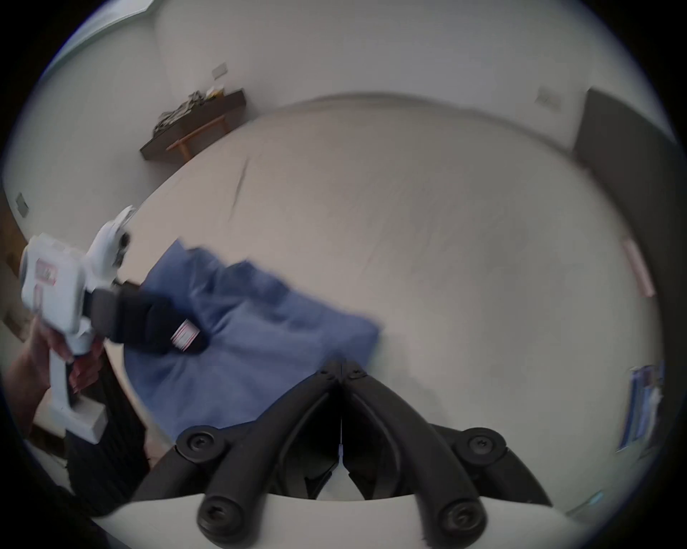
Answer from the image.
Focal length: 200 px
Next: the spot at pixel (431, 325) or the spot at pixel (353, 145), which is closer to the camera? The spot at pixel (431, 325).
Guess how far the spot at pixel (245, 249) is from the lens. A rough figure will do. About 27 cm.
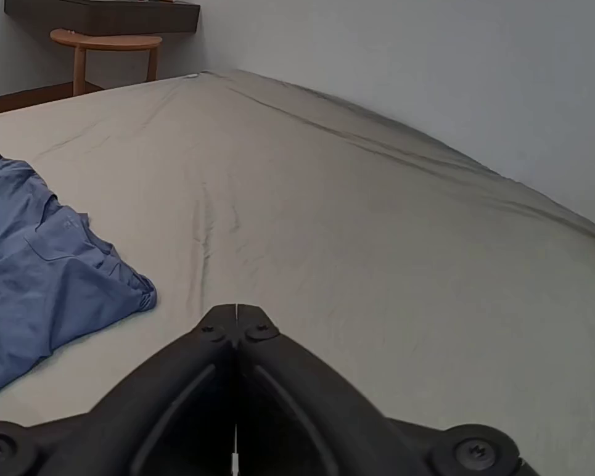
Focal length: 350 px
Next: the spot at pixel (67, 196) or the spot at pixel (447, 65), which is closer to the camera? The spot at pixel (67, 196).
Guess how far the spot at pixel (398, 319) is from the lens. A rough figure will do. About 50 cm.
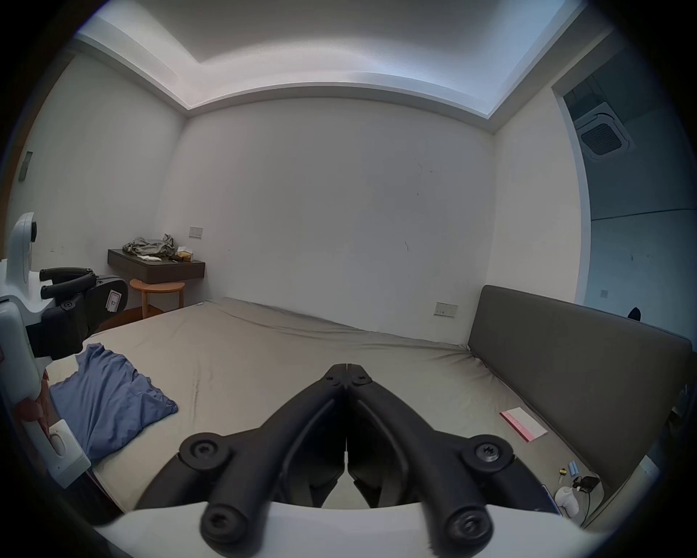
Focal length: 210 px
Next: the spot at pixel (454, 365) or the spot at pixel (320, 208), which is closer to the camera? The spot at pixel (454, 365).
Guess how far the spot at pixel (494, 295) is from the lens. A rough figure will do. About 115 cm.
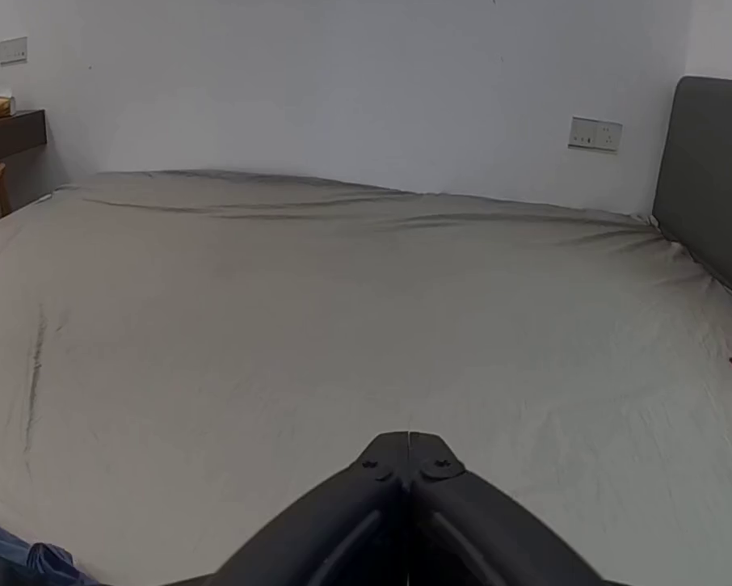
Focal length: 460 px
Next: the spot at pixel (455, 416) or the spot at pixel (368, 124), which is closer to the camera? The spot at pixel (455, 416).
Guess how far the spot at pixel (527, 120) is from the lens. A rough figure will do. About 128 cm.
